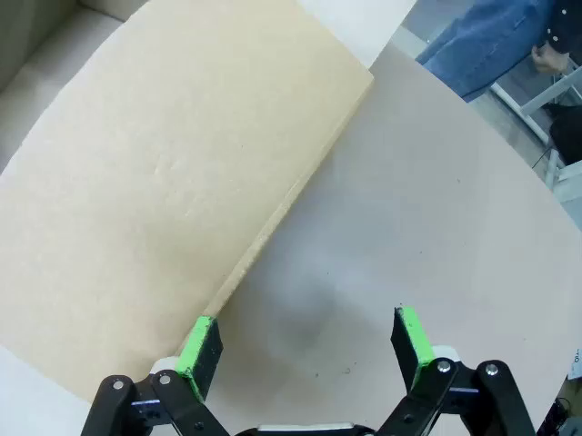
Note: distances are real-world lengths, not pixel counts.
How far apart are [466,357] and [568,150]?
1.75m

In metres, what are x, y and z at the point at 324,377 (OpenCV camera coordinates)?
(0.026, 0.124, 0.247)

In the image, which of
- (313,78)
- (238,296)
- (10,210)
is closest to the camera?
(10,210)

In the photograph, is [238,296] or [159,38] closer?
[159,38]

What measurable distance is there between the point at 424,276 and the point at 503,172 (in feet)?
0.51

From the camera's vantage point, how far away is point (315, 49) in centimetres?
15.5

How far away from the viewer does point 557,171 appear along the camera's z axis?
1.28m

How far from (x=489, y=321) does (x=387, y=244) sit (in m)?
0.14

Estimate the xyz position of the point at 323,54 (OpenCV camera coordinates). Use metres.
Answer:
(0.017, -0.090, 0.157)

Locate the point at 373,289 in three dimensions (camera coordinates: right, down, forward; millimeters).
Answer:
(68, 54, 265)

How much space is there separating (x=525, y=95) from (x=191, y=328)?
200.6 cm

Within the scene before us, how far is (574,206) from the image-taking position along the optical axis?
41.20 inches

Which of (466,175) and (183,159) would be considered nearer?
(183,159)

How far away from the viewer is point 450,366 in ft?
0.30

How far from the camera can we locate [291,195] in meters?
0.16

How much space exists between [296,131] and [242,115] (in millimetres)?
28

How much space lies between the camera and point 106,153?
0.12m

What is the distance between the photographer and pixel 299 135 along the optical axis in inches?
6.12

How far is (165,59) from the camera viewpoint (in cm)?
12.7

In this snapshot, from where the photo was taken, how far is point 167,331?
0.445 ft

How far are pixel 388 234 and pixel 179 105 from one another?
20.3cm

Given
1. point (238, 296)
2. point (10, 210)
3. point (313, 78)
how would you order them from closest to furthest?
point (10, 210)
point (313, 78)
point (238, 296)
